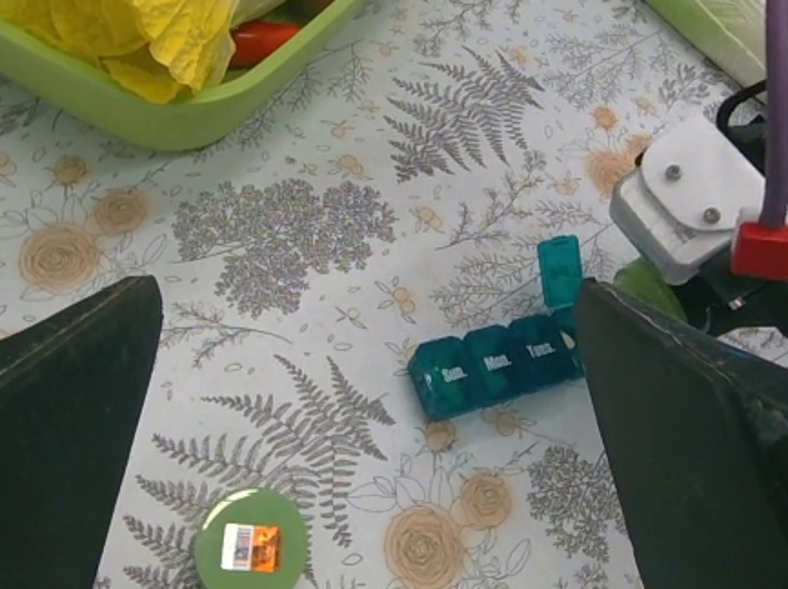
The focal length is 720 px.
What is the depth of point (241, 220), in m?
0.413
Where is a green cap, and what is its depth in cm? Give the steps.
Pixel: (230, 540)
Endpoints: (206, 518), (297, 579)
Size in the image = sqrt((297 - 206)**2 + (579 - 518)**2) = 110 px
Real size ~ 4.7 cm
Distance = focal length * real size / size in the image = 720 * 4.7 / 110 = 30.8 cm
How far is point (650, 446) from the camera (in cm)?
11.1
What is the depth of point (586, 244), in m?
0.468
